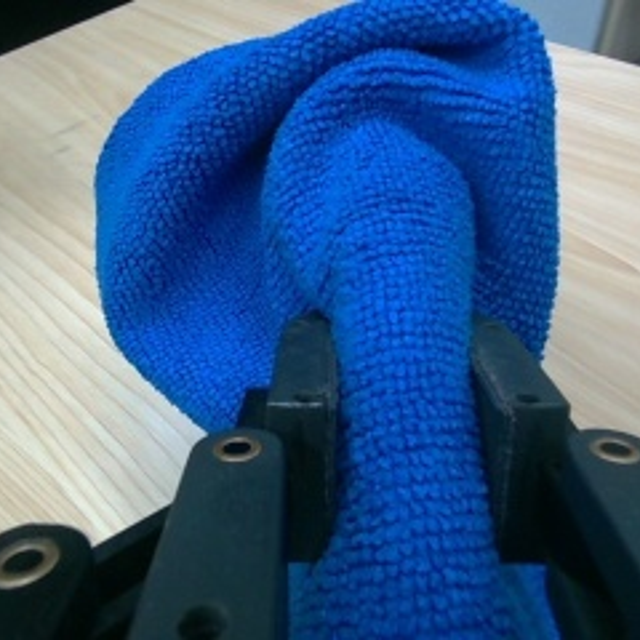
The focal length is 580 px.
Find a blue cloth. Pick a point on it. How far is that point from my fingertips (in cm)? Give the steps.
Where the fingertips would meet: pixel (385, 353), depth: about 11.2 cm
Blue cloth: pixel (326, 166), depth: about 10.0 cm
Forward = object depth - fingertip depth = 10.0 - 11.2 = -1.2 cm
Right of the fingertips: about -1.1 cm
Down from the fingertips: about -3.3 cm
Straight-line distance = sqrt(forward^2 + right^2 + down^2) = sqrt((-1.2)^2 + (-1.1)^2 + (-3.3)^2) = 3.7 cm
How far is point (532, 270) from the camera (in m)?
0.116
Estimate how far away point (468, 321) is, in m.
0.093
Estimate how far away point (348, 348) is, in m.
0.087
